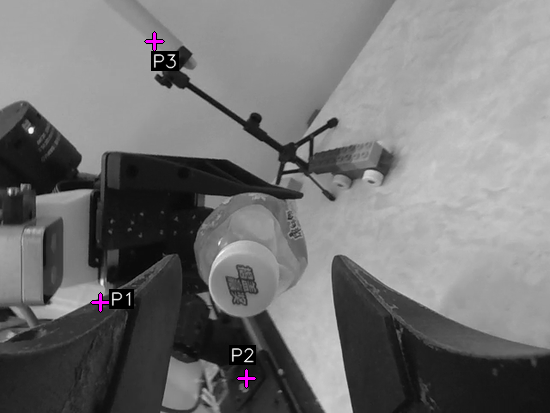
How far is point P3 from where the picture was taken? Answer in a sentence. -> Point P3 is at a depth of 57.3 centimetres.
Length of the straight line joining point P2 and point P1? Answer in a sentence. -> The distance of point P2 from point P1 is about 50.5 centimetres.
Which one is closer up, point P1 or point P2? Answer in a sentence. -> Out of point P1 and point P2, closest to the camera is point P1.
